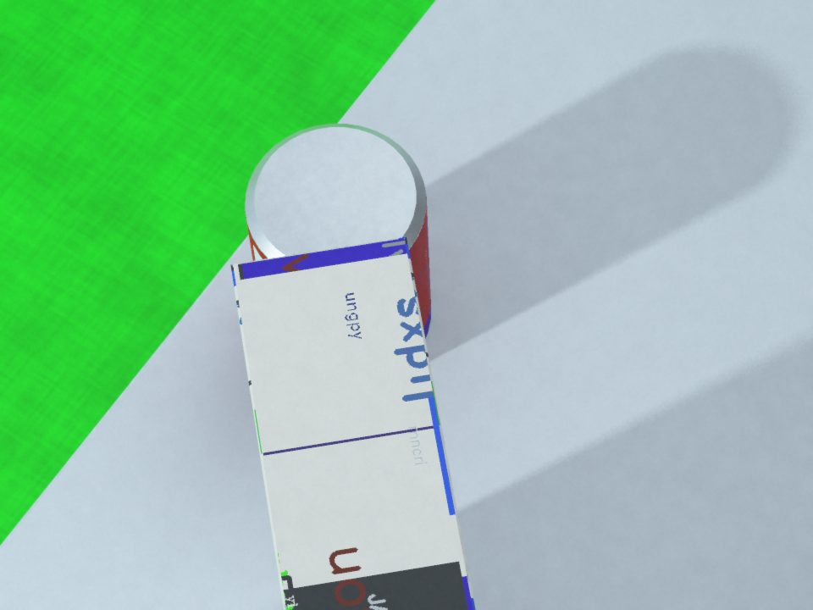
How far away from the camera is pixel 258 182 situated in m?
1.20

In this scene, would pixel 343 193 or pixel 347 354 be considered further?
pixel 343 193

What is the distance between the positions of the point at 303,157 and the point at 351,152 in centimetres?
2.0

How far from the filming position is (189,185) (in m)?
2.12

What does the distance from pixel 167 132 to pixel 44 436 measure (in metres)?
0.25

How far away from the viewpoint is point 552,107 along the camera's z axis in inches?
52.53

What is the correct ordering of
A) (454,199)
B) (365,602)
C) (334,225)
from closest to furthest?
(365,602) < (334,225) < (454,199)

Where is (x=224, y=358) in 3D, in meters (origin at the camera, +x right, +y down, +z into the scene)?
(-0.079, 0.023, 1.282)

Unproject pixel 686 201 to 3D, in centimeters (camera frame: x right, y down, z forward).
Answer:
(12.5, -4.6, 131.1)

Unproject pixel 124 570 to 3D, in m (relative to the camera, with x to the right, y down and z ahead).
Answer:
(-0.119, 0.112, 1.239)

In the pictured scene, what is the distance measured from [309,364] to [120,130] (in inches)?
48.21

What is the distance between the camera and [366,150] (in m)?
1.20

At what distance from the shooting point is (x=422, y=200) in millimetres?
1192

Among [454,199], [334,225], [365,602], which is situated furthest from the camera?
[454,199]

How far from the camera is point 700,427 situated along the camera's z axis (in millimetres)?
1262

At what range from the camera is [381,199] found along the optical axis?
1.19m

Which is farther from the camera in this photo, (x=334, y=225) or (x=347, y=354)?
(x=334, y=225)

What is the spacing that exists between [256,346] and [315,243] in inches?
9.39

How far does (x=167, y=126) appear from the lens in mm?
2146

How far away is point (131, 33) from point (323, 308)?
1.26m

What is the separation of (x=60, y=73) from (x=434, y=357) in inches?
37.34

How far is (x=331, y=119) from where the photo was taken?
7.038 feet

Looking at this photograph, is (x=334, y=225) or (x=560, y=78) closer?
(x=334, y=225)
